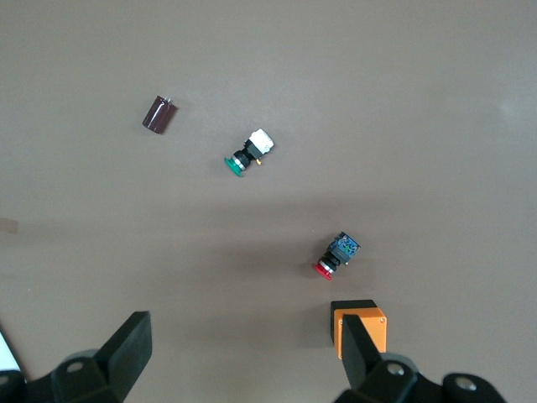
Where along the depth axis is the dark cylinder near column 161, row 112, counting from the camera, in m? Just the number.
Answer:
0.492
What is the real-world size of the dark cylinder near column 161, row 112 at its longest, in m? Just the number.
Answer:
0.054
